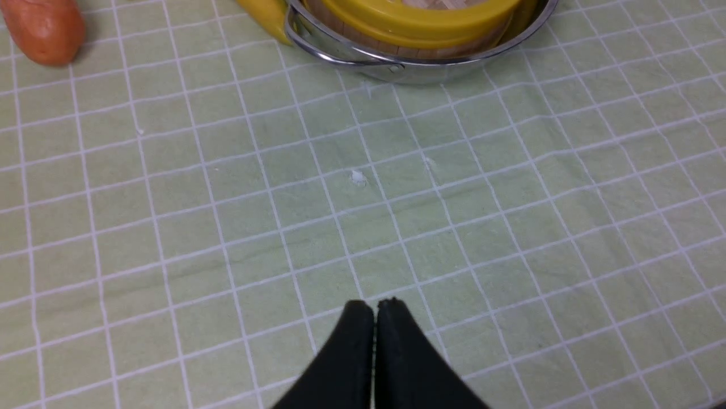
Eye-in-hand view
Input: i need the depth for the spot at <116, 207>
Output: 42.0 cm
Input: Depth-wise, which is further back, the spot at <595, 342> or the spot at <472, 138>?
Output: the spot at <472, 138>
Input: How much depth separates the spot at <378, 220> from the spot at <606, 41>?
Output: 10.7 cm
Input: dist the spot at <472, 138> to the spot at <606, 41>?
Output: 20.1 cm
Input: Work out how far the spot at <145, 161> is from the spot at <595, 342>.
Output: 40.0 cm
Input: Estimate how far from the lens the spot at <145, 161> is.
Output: 43.8 cm
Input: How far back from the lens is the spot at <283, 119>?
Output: 46.7 cm
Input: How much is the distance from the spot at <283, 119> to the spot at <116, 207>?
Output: 15.8 cm
